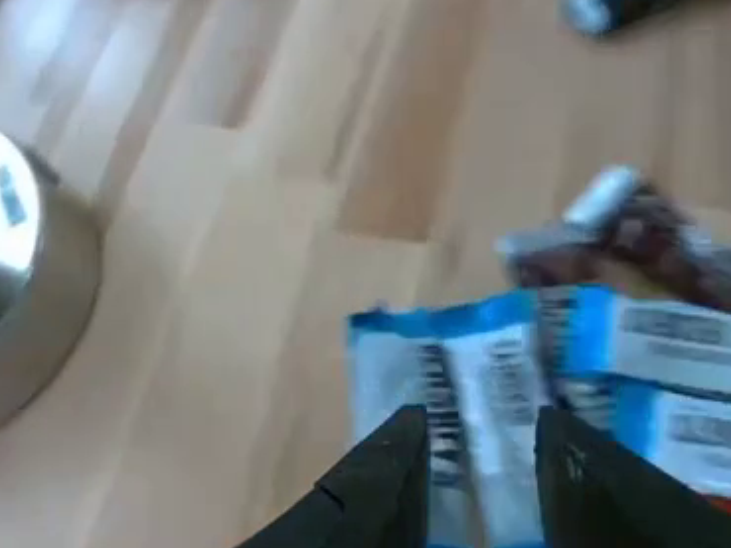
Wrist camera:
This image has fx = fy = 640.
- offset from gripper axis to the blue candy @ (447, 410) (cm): left: 0.5, then down: 4.0
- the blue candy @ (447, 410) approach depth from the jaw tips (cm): 8.8
